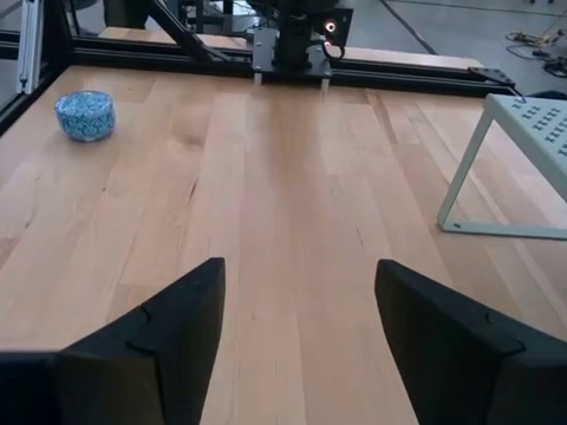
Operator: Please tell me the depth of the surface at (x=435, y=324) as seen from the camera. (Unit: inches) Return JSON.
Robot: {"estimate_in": 3.0}
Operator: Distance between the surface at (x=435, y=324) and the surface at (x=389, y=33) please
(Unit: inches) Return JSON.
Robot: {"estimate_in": 151.8}
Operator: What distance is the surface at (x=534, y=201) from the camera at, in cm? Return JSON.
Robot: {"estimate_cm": 44.7}
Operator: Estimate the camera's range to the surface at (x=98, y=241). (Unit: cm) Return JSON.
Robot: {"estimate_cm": 32.8}
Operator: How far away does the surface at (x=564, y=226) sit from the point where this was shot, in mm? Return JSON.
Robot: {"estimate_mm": 418}
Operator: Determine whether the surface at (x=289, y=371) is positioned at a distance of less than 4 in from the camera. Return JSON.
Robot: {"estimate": false}
